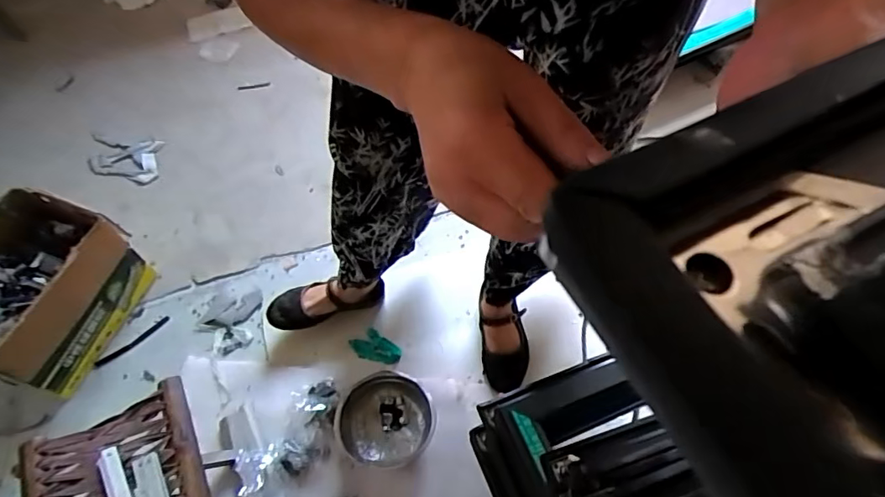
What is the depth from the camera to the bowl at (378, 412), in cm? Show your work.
Edge pixels: (334, 419), (435, 420)
Physical size parallel to the image plane ≈ 19.9 cm
Apparent size = √((435 − 334)² + (420 − 419)²) = 101 px
Focal length ≈ 530 px
Depth = focal length × physical size / apparent size = 530 × 19.9 / 101 = 104.4 cm
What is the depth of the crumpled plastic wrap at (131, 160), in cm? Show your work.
Edge pixels: (87, 160), (159, 173)
Physical size parallel to the image plane ≈ 19.9 cm
Apparent size = √((159 − 87)² + (173 − 160)²) = 73 px
Depth = focal length × physical size / apparent size = 530 × 19.9 / 73 = 144.5 cm
